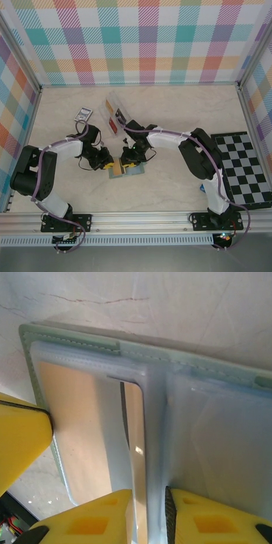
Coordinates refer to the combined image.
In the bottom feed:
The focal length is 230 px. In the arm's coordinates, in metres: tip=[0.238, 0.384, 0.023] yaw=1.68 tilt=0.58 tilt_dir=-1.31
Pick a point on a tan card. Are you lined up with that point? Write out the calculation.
Tan card: pixel (73, 425)
Spot straight below the gripper: (150, 500)
Error right in the image: about -0.041 m
Error up in the image: about 0.023 m
Image right, in the arm's axes = (cos(yaw), sin(yaw)) = (cos(1.68), sin(1.68)) = (-0.109, 0.994)
Image up, in the arm's axes = (-sin(yaw), cos(yaw)) = (-0.994, -0.109)
Move = error right * image right + error up * image up = -0.041 * (-0.109, 0.994) + 0.023 * (-0.994, -0.109) = (-0.018, -0.043) m
Target = tip + move = (0.238, 0.384) + (-0.018, -0.043) = (0.220, 0.341) m
Distance to move = sqrt((-0.018)^2 + (-0.043)^2) = 0.047 m
Lined up (within 0.02 m)? 0.047 >= 0.02, so no
